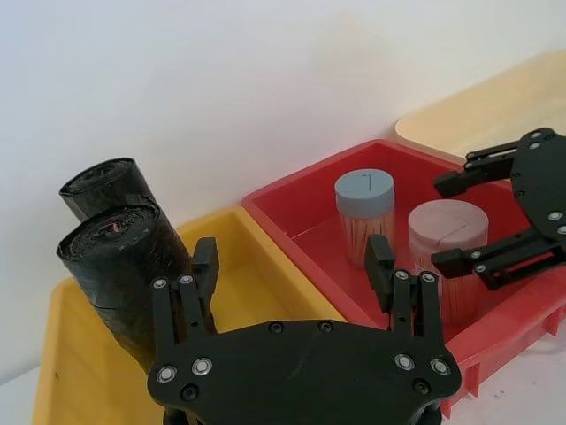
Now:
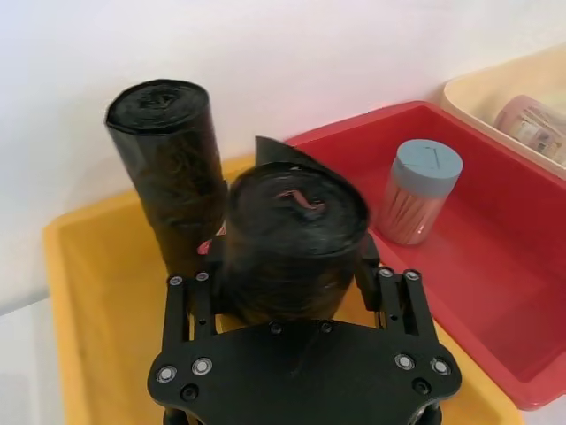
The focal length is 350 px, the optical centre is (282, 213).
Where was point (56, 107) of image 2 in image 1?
[51, 195]
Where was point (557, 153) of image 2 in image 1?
hidden
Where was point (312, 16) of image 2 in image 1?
[239, 94]
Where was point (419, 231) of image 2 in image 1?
hidden
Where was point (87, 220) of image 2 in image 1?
hidden
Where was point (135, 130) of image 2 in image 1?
[74, 193]
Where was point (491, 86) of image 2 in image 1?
[451, 114]
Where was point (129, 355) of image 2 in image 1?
[115, 390]
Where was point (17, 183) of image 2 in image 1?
[31, 256]
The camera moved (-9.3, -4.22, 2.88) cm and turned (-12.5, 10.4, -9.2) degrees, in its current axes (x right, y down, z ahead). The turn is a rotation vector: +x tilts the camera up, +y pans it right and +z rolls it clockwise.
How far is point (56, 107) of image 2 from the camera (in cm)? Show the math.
Match in image 1: (51, 195)
Lens distortion: small
Corrected for the turn = (51, 195) rotated by (12.5, -10.4, 9.2) degrees = (-56, 55)
Shift in x = -56 - 56 = -112 px
Pixels from centre = -56 - 282 = -338 px
Depth = (focal length * move right - pixels from centre * move ahead) / shift = (350 * (-9.3) - (-338) * 2.88) / (-112) = (-3255 - (-973.44)) / (-112) = -2281.56 / (-112) = 20.4 cm
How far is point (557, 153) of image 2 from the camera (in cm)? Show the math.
Match in image 1: hidden, so can't triangulate
Estimated depth ~ 39.4 cm
